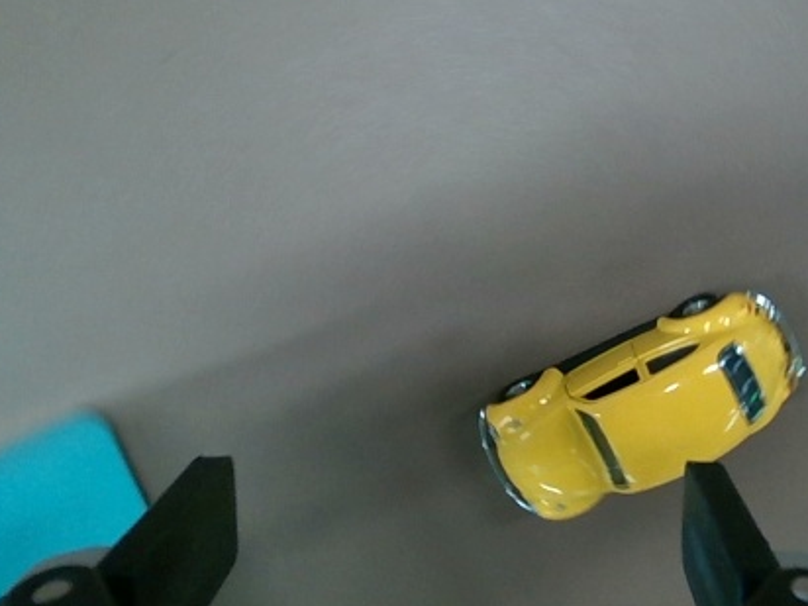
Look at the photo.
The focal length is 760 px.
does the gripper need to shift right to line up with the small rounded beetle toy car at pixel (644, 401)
yes

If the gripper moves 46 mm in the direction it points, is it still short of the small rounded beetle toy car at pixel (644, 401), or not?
yes

